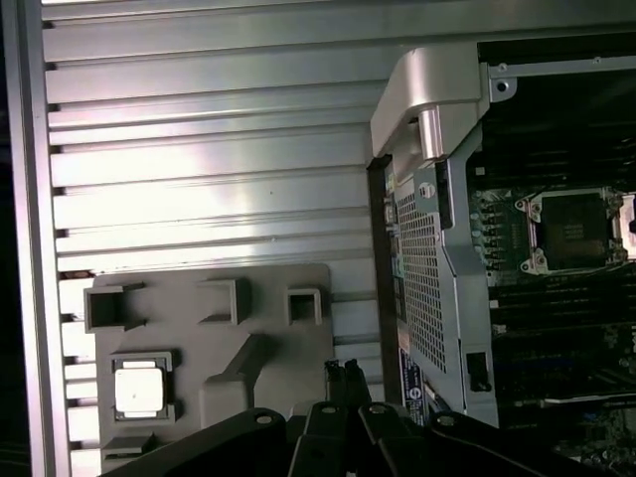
Range to point [244, 156]?
(a) 909 mm (b) 368 mm (c) 578 mm (d) 234 mm
b
Quick one: depth of the grey fixture plate at [272, 343]?
(a) 549 mm (b) 237 mm (c) 156 mm (d) 361 mm
d
Distance of the grey fixture plate at [272, 343] relative to point [344, 93]?
(a) 362 mm (b) 241 mm
b
Compute the depth of the cpu at [138, 388] in camera coordinates.
(a) 489 mm (b) 984 mm (c) 693 mm (d) 344 mm
d
What's the depth to point [344, 93]?
(a) 539 mm (b) 789 mm (c) 368 mm
c
Need depth of point [570, 186] from the camera.
(a) 350 mm (b) 812 mm (c) 1237 mm (d) 533 mm
a
the depth at point [120, 76]?
(a) 134 mm (b) 188 mm (c) 369 mm (d) 263 mm
c
does point [41, 152] sit further than 200 mm away from the lens
(a) Yes (b) No
a
